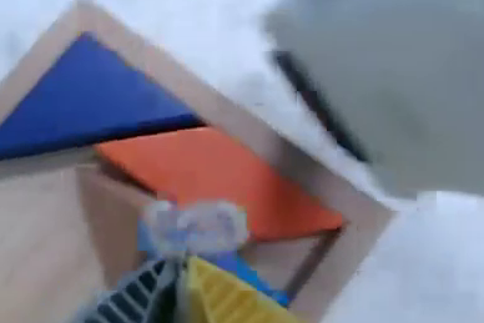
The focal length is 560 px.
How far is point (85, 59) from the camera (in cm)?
17.5
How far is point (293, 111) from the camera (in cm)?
17.4
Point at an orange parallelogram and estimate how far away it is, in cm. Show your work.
Location: (217, 177)
Edges: (133, 137), (332, 230)
Size in the image = sqrt((332 - 133)^2 + (230 - 137)^2) = 220 px
Real size ≈ 6.3 cm
Depth = focal length * real size / size in the image = 560 * 6.3 / 220 = 16.0 cm
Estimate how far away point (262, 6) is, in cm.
18.5
